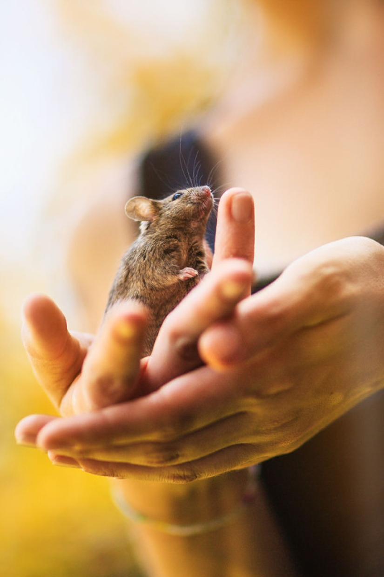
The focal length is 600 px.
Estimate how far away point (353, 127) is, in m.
0.267
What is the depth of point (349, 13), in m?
0.286
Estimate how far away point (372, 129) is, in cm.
27.3
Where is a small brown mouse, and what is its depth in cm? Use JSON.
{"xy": [164, 254], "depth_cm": 22.0}
